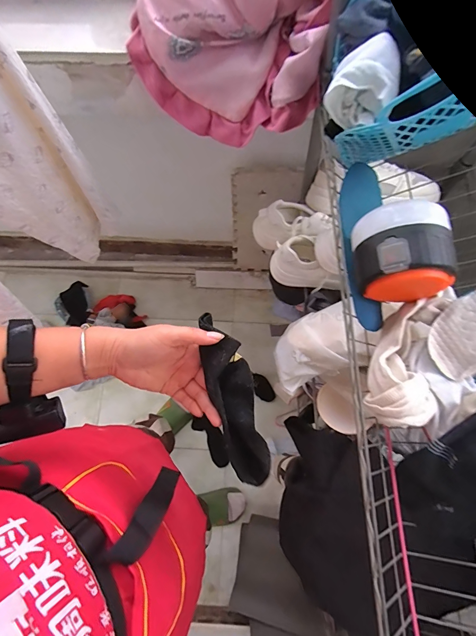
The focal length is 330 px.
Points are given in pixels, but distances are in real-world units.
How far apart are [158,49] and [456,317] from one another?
0.56 meters

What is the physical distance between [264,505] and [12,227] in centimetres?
113.0

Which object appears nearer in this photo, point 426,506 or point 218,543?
point 426,506

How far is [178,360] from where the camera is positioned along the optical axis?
0.38 metres

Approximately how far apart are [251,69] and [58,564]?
0.64m

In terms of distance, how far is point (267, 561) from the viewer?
102.0 centimetres

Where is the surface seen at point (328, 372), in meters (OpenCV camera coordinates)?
(0.184, 0.110, 0.677)

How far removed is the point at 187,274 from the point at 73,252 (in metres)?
0.75

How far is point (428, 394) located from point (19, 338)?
0.43 metres

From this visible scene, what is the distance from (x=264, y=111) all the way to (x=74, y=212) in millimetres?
388

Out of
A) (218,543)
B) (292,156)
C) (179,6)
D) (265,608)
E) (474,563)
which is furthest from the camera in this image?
(218,543)

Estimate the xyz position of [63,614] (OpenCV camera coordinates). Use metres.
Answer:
(-0.125, 0.213, 0.240)

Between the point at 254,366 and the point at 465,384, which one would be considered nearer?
the point at 465,384

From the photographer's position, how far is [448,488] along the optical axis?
1.216 feet

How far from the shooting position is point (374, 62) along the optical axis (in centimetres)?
34.5

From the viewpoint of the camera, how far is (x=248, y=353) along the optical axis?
4.506 feet

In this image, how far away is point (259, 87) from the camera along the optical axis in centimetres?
51.4

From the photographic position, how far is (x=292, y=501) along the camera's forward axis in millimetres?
695

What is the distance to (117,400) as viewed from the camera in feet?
4.36

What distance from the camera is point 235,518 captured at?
3.858 feet

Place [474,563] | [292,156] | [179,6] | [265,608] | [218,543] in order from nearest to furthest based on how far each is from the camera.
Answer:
[474,563] < [179,6] < [292,156] < [265,608] < [218,543]

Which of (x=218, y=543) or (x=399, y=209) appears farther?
(x=218, y=543)

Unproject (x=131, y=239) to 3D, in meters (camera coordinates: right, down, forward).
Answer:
(-0.434, -0.321, 1.366)
